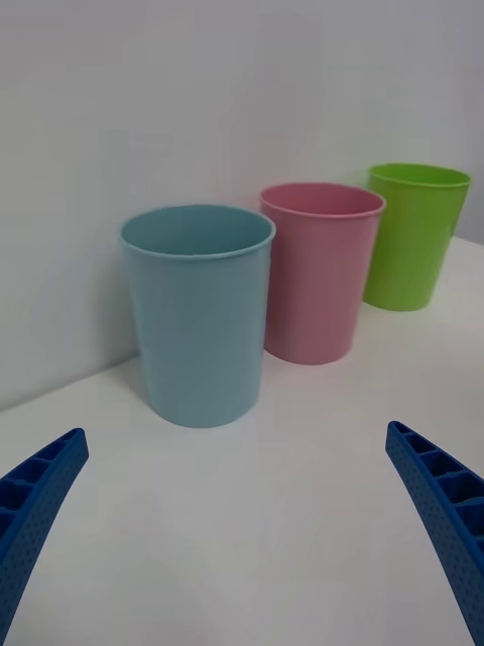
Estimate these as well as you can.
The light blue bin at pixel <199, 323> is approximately 144 millimetres in width.
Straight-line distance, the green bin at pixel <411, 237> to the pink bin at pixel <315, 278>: 242 millimetres.
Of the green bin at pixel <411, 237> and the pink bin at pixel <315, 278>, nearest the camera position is the pink bin.
